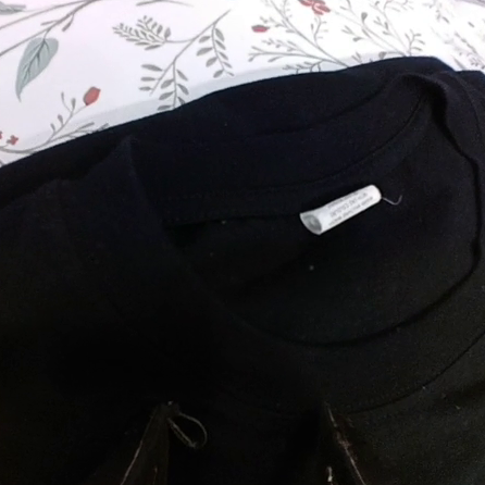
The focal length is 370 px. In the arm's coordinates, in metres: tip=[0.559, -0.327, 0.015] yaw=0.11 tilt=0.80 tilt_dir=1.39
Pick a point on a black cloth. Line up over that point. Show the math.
Black cloth: at (134, 268)
Spot straight below the gripper: (242, 422)
Offset right in the image ≈ -0.031 m
Offset up in the image ≈ 0.041 m
Image right, in the arm's axes = (cos(yaw), sin(yaw)) = (cos(0.11), sin(0.11)) = (0.994, 0.110)
Image up, in the arm's axes = (-sin(yaw), cos(yaw)) = (-0.110, 0.994)
Move = offset right · image right + offset up · image up = -0.031 · (0.994, 0.110) + 0.041 · (-0.110, 0.994) = (-0.035, 0.037) m
Target = tip + move = (0.559, -0.327) + (-0.035, 0.037) = (0.524, -0.290) m
Length of the move = √((-0.035)² + 0.037²) = 0.051 m
Lined up before moving (within 0.02 m)? 0.051 ≥ 0.02, so no
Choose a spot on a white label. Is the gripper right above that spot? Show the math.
White label: at (321, 219)
Spot straight below the gripper: (242, 422)
Offset right in the image ≈ 0.025 m
Offset up in the image ≈ 0.062 m
Image right, in the arm's axes = (cos(yaw), sin(yaw)) = (cos(0.11), sin(0.11)) = (0.994, 0.110)
Image up, in the arm's axes = (-sin(yaw), cos(yaw)) = (-0.110, 0.994)
Move = offset right · image right + offset up · image up = 0.025 · (0.994, 0.110) + 0.062 · (-0.110, 0.994) = (0.018, 0.064) m
Target = tip + move = (0.559, -0.327) + (0.018, 0.064) = (0.577, -0.263) m
Length of the move = √(0.018² + 0.064²) = 0.066 m
Lined up (within 0.02 m)? 0.066 ≥ 0.02, so no
